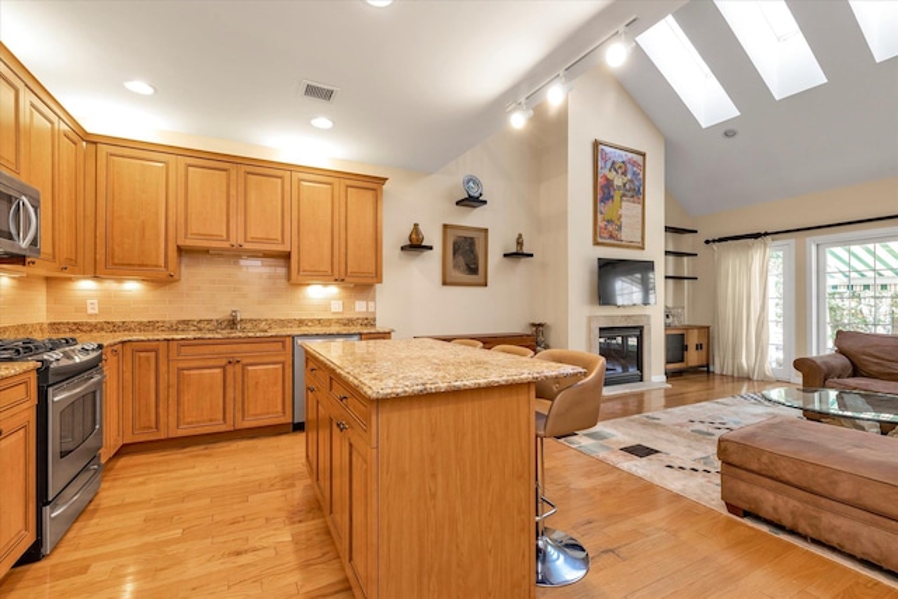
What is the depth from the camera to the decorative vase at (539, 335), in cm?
558.4
